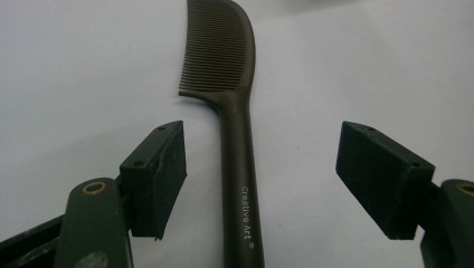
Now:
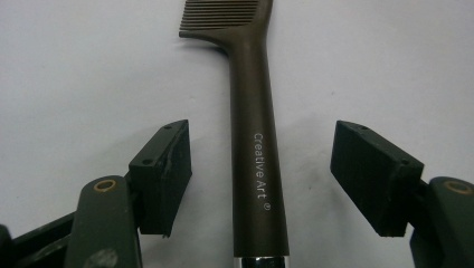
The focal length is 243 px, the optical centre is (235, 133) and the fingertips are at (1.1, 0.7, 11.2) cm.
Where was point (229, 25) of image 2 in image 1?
[220, 88]
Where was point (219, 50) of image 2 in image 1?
[211, 108]
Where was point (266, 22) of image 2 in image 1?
[249, 89]
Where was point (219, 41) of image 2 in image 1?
[212, 102]
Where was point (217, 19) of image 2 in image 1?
[210, 82]
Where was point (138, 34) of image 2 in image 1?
[141, 88]
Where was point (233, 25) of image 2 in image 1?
[223, 88]
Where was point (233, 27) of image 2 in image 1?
[223, 90]
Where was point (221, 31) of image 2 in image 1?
[214, 94]
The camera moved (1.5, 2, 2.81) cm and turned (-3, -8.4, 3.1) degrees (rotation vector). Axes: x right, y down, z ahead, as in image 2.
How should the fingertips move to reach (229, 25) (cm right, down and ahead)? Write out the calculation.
Match in image 1: (220, 88)
Lens distortion: small
Without the rotation = (220, 88) rotated by (3, 8.4, -3.1) degrees = (253, 75)
Parallax in y = 75 - 25 = 50 px
Pixels from centre = 75 - 133 = -58 px
Depth = (focal length * move down - pixels from centre * move ahead) / parallax = (243 * 2 - (-58) * 2.81) / 50 = (486 - (-162.98)) / 50 = 648.98 / 50 = 13.0 cm
Right of the camera = (x - centre x) * depth / focal length = (229 - 235) * 13.0 / 243 = -0.3 cm
Down from the camera = (y - centre y) * depth / focal length = (25 - 133) * 13.0 / 243 = -5.8 cm
Offset = (right, down, depth) - fingertips = (-0.3, -5.8, 13.0) - (1.1, 0.7, 11.2) = (-1.4, -6.5, 1.8) cm
Between the fingers? no
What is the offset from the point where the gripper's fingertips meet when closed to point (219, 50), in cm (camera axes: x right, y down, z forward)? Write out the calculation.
Match in image 1: (211, 108)
Lens distortion: small
Without the rotation = (211, 108) rotated by (3, 8.4, -3.1) degrees = (245, 96)
Parallax in y = 96 - 50 = 46 px
Pixels from centre = 96 - 133 = -37 px
Depth = (focal length * move down - pixels from centre * move ahead) / parallax = (243 * 2 - (-37) * 2.81) / 46 = (486 - (-103.97)) / 46 = 589.97 / 46 = 12.8 cm
Right of the camera = (x - centre x) * depth / focal length = (219 - 235) * 12.8 / 243 = -0.8 cm
Down from the camera = (y - centre y) * depth / focal length = (50 - 133) * 12.8 / 243 = -4.4 cm
Offset = (right, down, depth) - fingertips = (-0.8, -4.4, 12.8) - (1.1, 0.7, 11.2) = (-1.9, -5.1, 1.6) cm
Between the fingers? no
